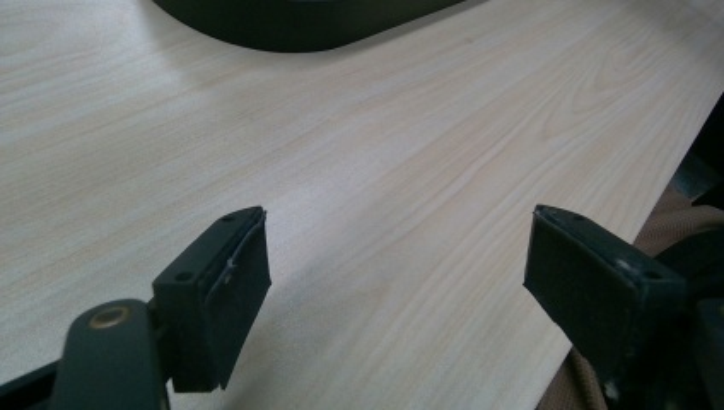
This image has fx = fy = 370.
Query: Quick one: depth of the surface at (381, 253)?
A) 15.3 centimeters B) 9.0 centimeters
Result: A
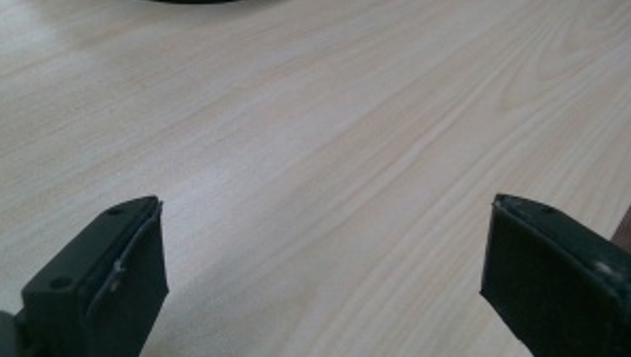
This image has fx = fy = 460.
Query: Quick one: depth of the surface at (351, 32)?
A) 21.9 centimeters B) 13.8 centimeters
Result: A
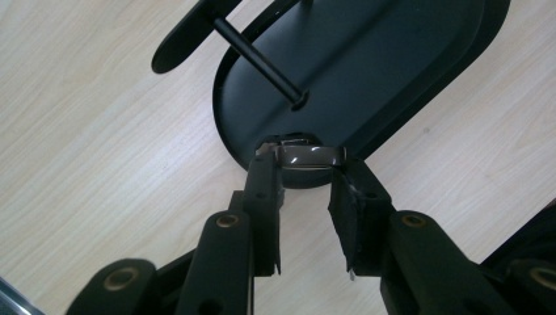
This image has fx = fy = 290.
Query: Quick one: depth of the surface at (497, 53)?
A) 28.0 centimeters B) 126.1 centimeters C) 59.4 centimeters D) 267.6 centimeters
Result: A
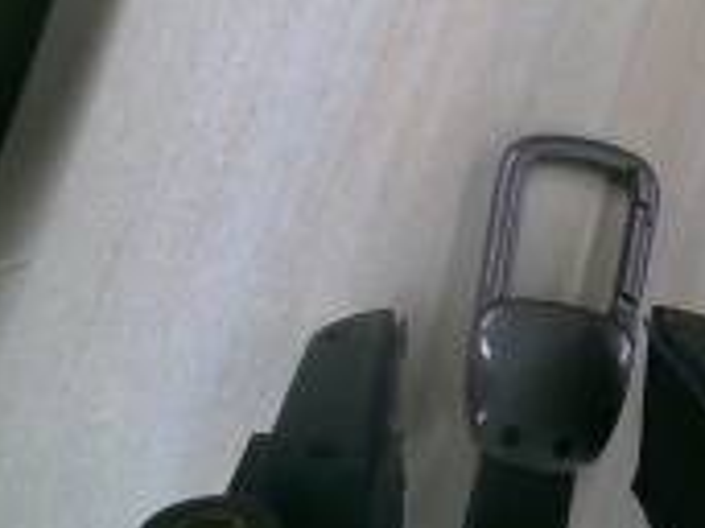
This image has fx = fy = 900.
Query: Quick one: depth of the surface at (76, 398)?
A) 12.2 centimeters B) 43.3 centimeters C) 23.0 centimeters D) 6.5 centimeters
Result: A
